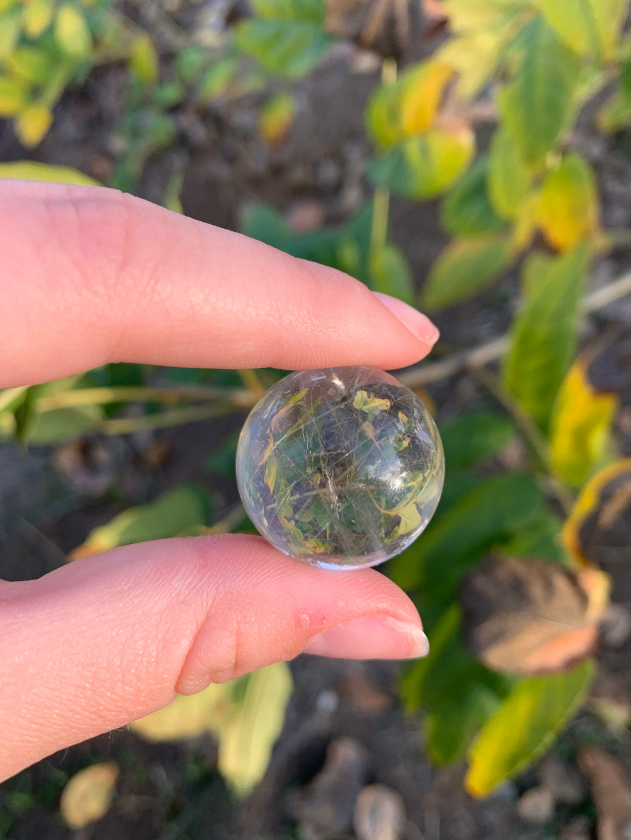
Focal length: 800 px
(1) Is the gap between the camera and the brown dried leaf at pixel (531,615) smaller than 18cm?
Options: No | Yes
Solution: No
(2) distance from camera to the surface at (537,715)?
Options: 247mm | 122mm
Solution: 247mm
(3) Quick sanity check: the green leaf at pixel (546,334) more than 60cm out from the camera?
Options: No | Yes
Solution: No
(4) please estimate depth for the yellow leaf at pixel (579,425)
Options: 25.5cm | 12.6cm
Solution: 25.5cm
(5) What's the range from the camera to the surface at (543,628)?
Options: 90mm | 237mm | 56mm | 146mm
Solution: 237mm
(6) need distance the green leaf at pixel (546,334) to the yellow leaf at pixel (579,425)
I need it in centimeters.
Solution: 3.2cm
